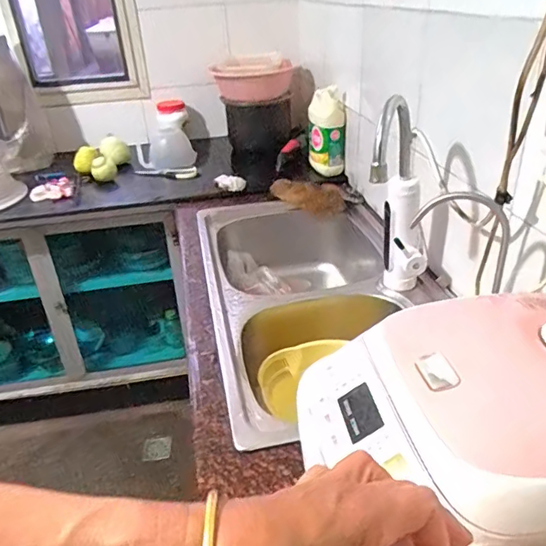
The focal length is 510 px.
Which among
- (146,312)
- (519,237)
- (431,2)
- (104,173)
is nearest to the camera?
(519,237)

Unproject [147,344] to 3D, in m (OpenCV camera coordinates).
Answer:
(-0.479, 0.273, 1.941)

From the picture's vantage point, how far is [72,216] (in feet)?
4.846

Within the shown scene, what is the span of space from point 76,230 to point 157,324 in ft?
1.679

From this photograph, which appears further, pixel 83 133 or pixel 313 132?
pixel 83 133

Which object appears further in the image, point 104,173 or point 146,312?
point 146,312

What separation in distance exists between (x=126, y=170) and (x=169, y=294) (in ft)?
1.490

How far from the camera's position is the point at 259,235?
4.445 feet

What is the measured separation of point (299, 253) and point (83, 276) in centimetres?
76.4

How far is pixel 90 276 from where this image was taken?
66.67 inches

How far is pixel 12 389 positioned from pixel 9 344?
17.1 centimetres

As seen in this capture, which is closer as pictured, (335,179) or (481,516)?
(481,516)

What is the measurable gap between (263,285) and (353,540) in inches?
42.85

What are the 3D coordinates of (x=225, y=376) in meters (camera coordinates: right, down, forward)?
(-0.071, 0.155, 0.761)

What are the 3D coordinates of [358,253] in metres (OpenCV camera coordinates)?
(0.233, -0.055, 1.386)

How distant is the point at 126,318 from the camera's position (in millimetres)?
1860

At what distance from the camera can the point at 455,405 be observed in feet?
1.543

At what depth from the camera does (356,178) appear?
53.84 inches

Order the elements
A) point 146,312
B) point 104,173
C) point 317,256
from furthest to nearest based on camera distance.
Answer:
point 146,312, point 104,173, point 317,256

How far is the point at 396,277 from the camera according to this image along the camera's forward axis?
94.7 centimetres

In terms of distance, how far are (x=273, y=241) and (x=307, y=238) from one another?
0.313 ft

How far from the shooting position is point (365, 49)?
1.238 m

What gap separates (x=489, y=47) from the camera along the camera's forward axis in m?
0.855
